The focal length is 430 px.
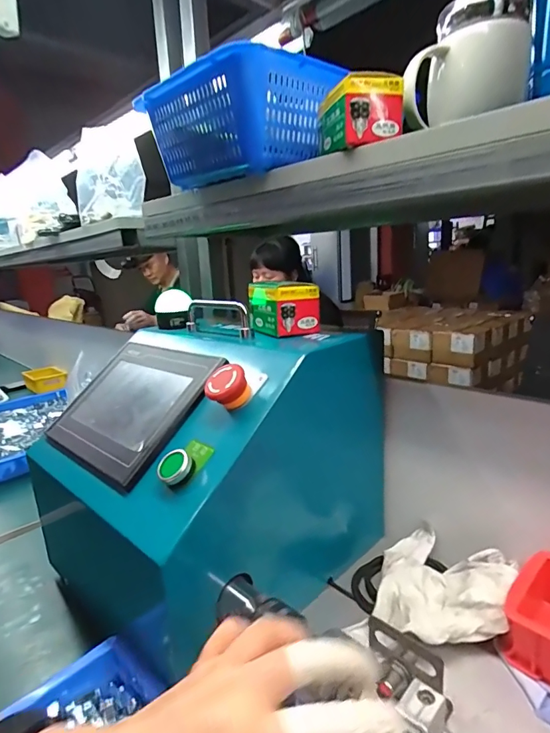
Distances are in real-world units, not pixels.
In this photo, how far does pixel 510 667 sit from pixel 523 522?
13.1 cm

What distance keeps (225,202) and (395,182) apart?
0.739ft

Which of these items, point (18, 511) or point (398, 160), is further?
point (18, 511)

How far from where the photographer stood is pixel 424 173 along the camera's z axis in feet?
1.064

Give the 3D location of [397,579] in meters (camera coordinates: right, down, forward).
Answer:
(0.121, 0.211, 0.426)

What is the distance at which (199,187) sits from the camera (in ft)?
1.676

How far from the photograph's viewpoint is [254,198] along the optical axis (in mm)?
469

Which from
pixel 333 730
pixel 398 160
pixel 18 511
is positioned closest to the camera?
pixel 333 730

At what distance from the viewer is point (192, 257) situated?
89.6cm

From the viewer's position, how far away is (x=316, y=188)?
405 mm

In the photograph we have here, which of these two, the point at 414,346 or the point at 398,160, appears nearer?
the point at 398,160

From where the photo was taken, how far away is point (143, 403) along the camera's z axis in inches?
17.37

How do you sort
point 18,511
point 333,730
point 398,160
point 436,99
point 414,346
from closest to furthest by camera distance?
point 333,730 < point 398,160 < point 436,99 < point 18,511 < point 414,346

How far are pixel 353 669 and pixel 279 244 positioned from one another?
1.511m

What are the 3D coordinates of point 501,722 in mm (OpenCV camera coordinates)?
(166, 261, 317)

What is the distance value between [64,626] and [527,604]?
470 mm

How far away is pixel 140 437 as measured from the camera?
0.402 m

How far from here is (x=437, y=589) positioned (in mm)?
407

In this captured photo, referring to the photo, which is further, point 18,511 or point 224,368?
point 18,511

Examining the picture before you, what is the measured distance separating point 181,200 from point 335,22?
610 mm

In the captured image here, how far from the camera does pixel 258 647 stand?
0.229 m

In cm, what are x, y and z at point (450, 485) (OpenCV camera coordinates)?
(19.0, 12.9, 46.8)

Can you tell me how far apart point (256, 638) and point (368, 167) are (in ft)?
1.138
